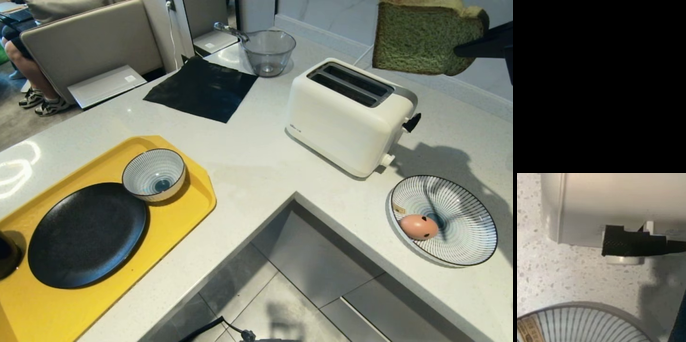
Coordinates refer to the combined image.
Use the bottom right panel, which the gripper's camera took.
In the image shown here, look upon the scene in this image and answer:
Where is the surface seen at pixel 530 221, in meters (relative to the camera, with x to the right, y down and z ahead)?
(-0.058, -0.032, 0.349)

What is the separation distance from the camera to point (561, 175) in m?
0.203

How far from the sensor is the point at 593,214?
20.9 cm

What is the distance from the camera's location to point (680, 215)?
20.1cm

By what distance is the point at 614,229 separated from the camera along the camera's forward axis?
215 millimetres

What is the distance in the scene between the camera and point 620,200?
19.9 centimetres

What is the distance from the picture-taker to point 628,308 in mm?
347

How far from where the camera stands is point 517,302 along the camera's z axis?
0.343 m

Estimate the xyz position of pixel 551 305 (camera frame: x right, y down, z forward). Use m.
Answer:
(-0.038, 0.039, 0.344)

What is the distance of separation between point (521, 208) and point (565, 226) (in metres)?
0.116

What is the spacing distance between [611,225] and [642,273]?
14.2cm

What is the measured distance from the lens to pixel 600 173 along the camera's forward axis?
197 mm

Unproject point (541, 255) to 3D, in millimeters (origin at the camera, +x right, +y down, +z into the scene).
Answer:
(-48, -2, 346)

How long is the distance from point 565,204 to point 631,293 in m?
0.158

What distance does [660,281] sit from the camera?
34.9 cm
